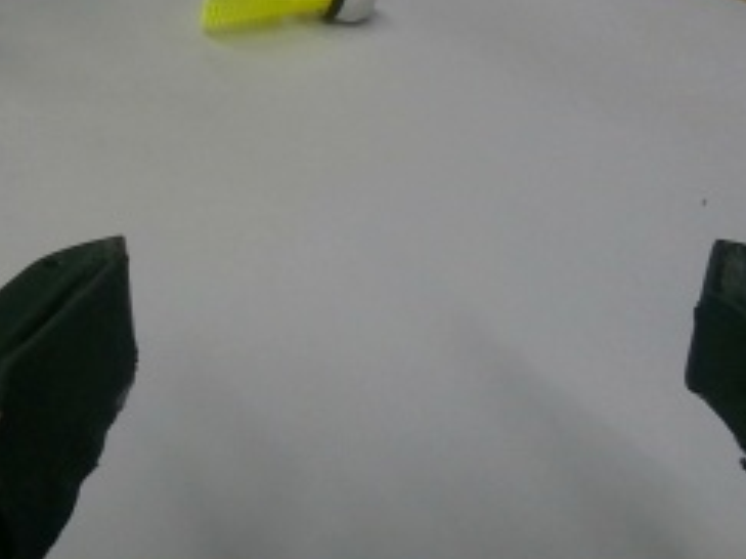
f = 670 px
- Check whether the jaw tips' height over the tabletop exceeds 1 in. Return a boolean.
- true
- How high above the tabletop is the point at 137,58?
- 0.0 in
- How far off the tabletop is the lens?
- 5.9 in
